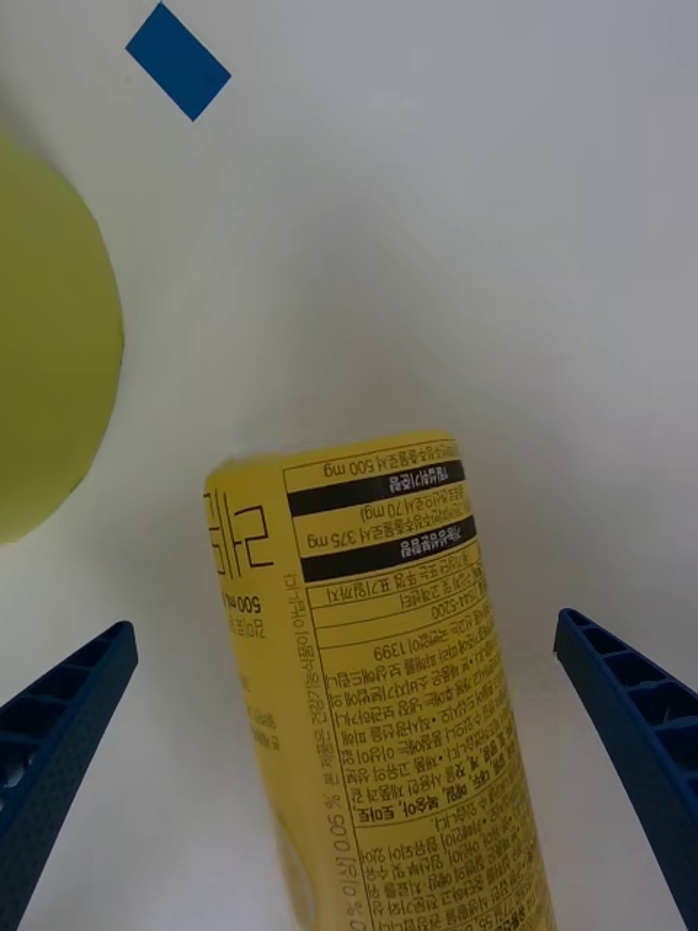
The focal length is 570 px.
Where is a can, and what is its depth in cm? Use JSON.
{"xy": [364, 637], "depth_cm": 11.2}
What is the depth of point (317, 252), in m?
0.177
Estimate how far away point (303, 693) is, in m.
0.114
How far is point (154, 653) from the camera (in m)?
0.196
